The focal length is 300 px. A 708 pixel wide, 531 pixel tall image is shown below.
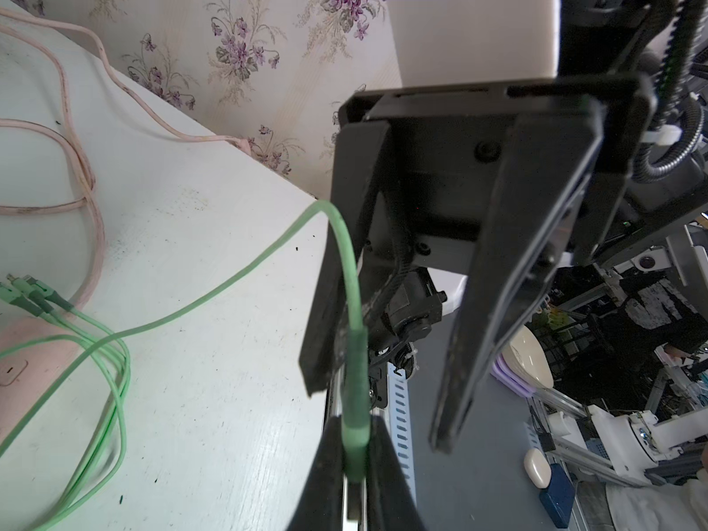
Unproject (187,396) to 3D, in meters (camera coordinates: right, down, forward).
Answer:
(-0.161, 0.119, 0.293)

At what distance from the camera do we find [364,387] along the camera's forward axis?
8.4cm

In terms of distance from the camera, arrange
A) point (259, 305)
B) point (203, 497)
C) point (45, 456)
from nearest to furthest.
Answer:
point (45, 456), point (203, 497), point (259, 305)

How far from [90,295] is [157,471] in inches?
6.48

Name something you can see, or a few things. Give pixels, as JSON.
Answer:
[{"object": "green cable", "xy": [194, 303]}]

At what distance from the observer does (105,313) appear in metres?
0.29

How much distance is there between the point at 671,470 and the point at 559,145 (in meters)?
1.00

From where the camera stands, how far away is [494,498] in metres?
0.46

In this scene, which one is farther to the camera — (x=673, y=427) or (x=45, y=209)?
(x=673, y=427)

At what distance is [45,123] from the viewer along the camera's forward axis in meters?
0.35

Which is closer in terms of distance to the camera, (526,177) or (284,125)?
(526,177)

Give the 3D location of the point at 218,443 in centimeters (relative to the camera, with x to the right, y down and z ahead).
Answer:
(-12.9, 15.9, 28.7)

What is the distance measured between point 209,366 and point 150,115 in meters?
0.33

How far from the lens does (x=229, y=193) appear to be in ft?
1.53

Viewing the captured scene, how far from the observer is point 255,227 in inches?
18.11

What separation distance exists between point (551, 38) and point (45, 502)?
36.7 cm

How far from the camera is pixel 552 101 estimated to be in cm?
8.0

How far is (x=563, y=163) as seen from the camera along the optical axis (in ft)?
0.23
